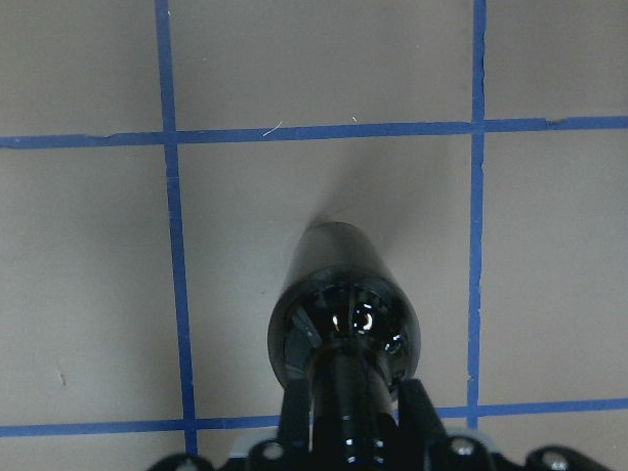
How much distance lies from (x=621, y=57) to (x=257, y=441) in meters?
0.399

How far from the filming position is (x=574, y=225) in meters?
0.382

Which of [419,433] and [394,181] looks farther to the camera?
[394,181]

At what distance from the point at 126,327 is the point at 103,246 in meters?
0.069

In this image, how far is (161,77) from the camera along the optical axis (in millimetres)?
362

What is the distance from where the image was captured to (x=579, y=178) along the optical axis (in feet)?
1.233

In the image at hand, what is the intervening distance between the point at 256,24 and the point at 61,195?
202 millimetres

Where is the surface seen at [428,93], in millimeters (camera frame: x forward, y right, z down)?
(365, 89, -110)

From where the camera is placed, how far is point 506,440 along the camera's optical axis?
409mm

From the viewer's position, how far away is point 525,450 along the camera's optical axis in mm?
411

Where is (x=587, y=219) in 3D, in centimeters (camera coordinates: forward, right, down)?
(38.1, 22.3, -1.3)

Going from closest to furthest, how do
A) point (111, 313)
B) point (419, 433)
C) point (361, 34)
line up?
1. point (419, 433)
2. point (361, 34)
3. point (111, 313)

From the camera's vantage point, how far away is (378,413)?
14.0cm

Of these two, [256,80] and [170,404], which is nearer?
[256,80]

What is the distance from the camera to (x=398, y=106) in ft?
1.202

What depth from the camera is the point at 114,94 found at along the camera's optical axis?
1.194 ft

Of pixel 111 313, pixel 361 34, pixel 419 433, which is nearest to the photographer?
pixel 419 433

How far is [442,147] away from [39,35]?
319mm

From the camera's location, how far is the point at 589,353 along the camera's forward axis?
0.398 metres

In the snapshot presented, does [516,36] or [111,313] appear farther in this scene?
[111,313]

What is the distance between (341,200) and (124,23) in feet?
0.696

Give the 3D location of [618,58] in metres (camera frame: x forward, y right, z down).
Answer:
(0.362, 0.237, -0.138)

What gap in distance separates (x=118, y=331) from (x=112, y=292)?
0.109ft
